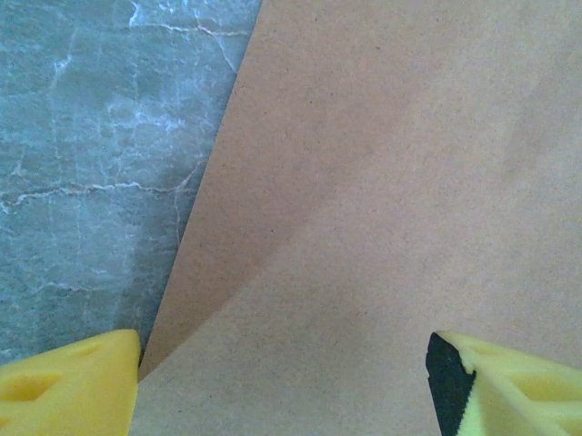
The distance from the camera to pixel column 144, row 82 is 0.092 m.
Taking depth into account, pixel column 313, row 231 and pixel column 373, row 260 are 0.022 m apart.
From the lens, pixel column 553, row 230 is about 0.134 m away.
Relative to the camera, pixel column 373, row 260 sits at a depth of 0.113 m.
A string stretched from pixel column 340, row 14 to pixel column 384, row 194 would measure 0.056 m.
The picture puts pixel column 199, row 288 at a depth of 0.098 m.
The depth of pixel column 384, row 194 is 0.112 m.
